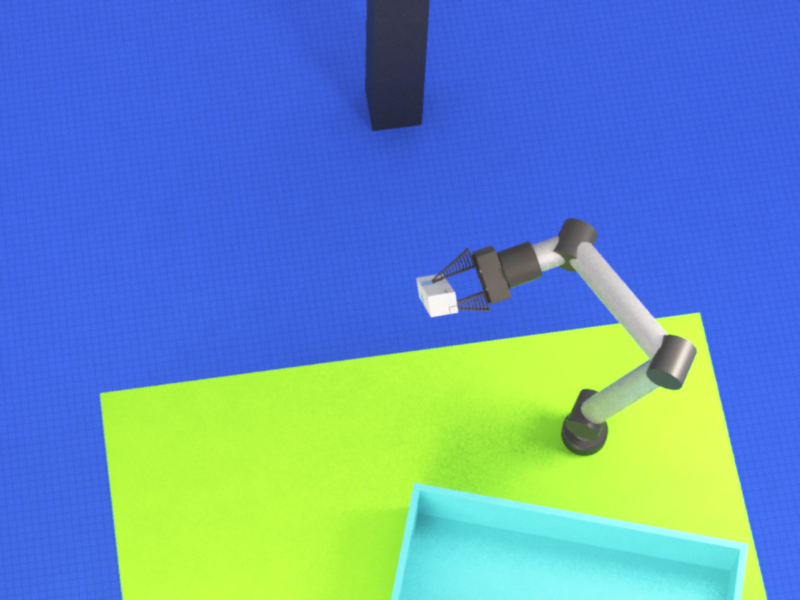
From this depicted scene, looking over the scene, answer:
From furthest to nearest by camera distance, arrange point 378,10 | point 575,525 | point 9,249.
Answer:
point 9,249
point 378,10
point 575,525

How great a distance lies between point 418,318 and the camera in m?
5.18

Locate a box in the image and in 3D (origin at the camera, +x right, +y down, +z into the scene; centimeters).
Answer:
(437, 296), at (6.4, -0.6, 397.3)

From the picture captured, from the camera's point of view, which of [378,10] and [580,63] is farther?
[580,63]

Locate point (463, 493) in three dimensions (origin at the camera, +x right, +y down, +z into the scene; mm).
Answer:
(113, 344, 4141)

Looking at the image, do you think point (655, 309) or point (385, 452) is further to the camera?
point (655, 309)

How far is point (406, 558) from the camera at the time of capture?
13.425 feet

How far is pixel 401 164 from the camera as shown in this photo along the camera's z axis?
17.531ft

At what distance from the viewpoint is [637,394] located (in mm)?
4011

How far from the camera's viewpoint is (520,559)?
13.824 ft

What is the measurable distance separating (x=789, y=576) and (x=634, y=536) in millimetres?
902

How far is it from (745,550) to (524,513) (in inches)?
15.54

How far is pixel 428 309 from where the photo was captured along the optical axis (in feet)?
13.15

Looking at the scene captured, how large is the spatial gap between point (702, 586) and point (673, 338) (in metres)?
0.55

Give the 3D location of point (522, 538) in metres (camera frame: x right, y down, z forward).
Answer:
(0.223, 0.434, 4.231)

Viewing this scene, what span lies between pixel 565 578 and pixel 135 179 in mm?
1629

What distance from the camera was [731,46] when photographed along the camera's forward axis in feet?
18.04

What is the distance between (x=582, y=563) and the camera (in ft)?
13.82
